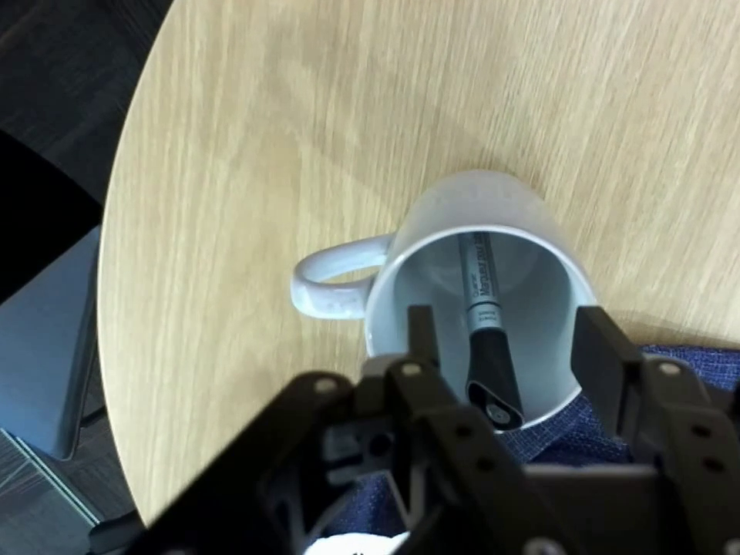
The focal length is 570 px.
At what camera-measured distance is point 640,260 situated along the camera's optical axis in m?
0.316

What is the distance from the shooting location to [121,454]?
0.429 meters

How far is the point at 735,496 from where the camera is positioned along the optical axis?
77mm

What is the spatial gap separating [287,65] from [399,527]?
275mm

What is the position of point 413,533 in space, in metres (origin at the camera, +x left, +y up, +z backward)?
(-0.007, -0.038, -0.084)

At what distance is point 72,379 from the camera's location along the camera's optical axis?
74.2cm

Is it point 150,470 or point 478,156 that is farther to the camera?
point 150,470

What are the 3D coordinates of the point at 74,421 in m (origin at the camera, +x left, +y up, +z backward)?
(0.390, -0.191, -0.770)

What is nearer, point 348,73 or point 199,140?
point 348,73

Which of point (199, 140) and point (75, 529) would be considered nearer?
point (199, 140)

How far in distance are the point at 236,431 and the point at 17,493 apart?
139.5cm

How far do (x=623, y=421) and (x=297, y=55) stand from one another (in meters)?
0.256

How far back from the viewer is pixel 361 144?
1.047 feet

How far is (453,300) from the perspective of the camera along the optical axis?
30.0 cm

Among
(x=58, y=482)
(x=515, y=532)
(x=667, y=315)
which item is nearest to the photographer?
(x=515, y=532)

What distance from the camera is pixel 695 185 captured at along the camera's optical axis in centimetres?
29.7

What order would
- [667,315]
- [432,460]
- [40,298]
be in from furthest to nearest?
1. [40,298]
2. [667,315]
3. [432,460]

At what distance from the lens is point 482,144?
308 millimetres

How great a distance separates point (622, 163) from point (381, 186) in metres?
0.132

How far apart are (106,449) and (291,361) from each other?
1198 mm

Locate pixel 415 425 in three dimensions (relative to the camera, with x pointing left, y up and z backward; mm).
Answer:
(-8, -27, -101)

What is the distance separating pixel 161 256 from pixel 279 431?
0.943ft

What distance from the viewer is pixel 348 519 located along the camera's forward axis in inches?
13.98
